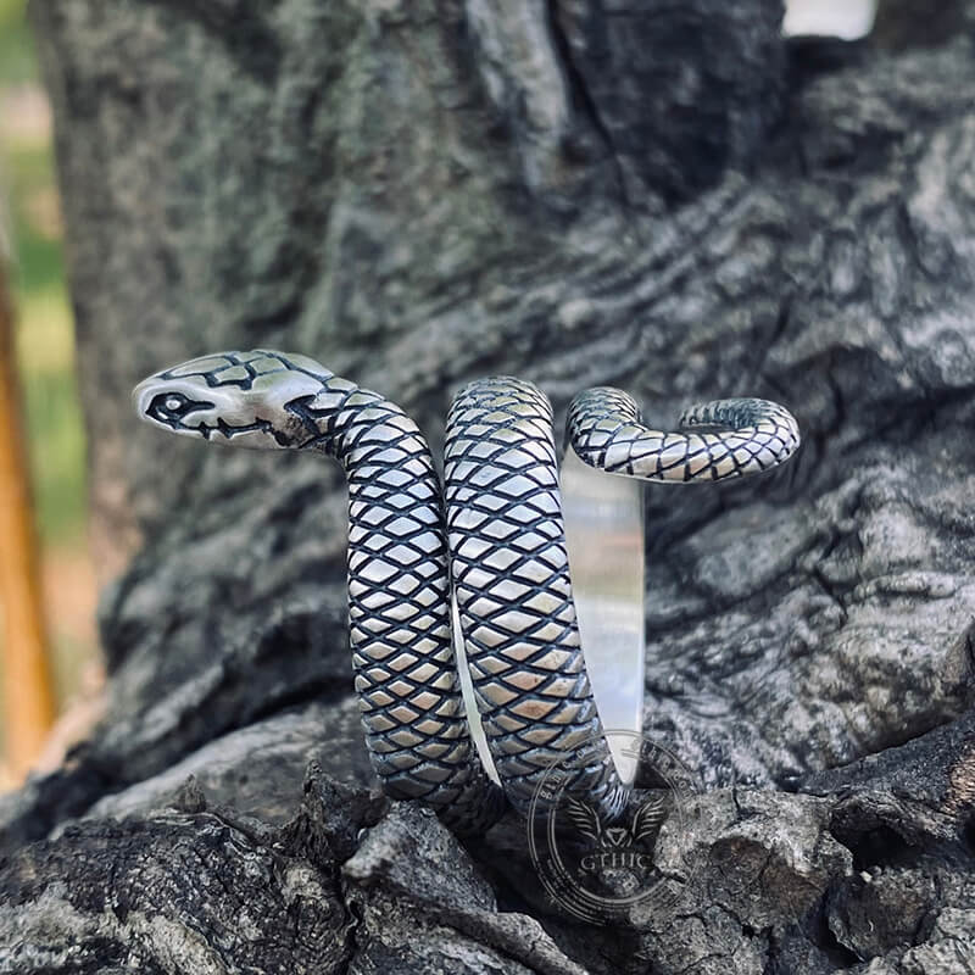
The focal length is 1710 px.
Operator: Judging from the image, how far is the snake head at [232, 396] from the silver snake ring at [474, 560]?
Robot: 1.6 centimeters.
